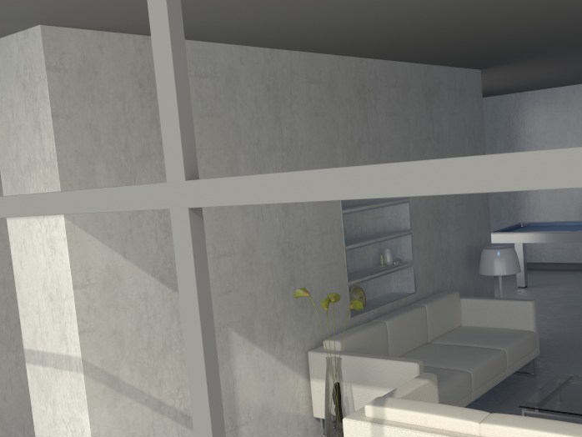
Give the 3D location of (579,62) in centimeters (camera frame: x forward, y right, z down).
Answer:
(712, 275, -148)

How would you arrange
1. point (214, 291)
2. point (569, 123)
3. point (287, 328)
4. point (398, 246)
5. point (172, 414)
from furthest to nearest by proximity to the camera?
point (569, 123) → point (398, 246) → point (287, 328) → point (214, 291) → point (172, 414)

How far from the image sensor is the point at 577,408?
4.38 meters

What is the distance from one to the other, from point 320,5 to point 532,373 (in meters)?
3.63

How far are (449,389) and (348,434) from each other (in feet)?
4.22

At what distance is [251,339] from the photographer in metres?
4.34

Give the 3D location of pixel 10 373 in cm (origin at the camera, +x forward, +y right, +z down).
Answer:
(490, -188, 103)

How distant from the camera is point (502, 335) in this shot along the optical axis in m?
5.49

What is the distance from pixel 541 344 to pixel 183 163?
5.91m

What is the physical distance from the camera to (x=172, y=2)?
4.34 ft

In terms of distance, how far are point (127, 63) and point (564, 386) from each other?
133 inches

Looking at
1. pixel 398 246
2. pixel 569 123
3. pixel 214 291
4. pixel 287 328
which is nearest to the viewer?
pixel 214 291

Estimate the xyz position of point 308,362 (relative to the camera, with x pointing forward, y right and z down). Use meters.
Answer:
(4.76, 0.11, 0.93)

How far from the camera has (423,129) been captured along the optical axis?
237 inches

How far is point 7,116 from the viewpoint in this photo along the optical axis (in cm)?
356

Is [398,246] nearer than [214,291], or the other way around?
[214,291]

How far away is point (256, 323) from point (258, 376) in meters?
0.32

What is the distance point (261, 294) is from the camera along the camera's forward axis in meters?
4.43

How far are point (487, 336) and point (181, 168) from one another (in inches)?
181

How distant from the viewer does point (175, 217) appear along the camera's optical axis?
53.5 inches

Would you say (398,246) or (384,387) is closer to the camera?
(384,387)

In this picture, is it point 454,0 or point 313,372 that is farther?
point 313,372

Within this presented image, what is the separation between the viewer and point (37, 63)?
3361 mm
